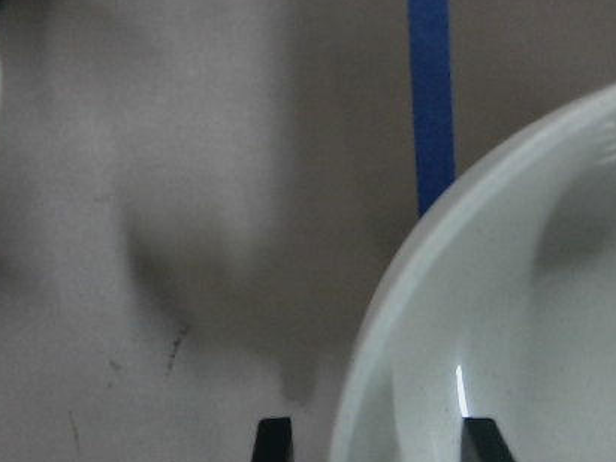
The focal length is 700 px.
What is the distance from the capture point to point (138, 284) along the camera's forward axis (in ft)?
0.63

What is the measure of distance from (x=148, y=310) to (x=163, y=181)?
36 mm

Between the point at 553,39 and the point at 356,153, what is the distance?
0.06 metres

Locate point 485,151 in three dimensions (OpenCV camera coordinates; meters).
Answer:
(0.047, -0.021, 0.182)

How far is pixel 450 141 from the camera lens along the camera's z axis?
0.18 meters

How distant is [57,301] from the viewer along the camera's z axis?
192 mm

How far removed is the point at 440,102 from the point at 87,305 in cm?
10.9

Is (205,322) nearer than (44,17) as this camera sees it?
No

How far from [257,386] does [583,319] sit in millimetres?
92

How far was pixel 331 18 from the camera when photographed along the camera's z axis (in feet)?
0.56

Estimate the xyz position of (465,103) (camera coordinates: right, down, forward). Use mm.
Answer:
(41, -33, 178)

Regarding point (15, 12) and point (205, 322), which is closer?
point (15, 12)

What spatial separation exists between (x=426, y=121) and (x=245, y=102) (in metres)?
0.05

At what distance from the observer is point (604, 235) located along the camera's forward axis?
0.18 meters

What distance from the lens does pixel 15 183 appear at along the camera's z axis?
0.604ft

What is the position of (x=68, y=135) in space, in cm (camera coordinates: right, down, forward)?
(-6.2, -2.5, 18.1)

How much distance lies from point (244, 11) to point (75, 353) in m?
0.10

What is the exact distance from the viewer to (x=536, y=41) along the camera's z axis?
0.17 meters

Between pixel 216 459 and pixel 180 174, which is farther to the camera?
pixel 216 459

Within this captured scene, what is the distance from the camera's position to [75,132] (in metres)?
0.18

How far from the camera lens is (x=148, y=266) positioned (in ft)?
0.62
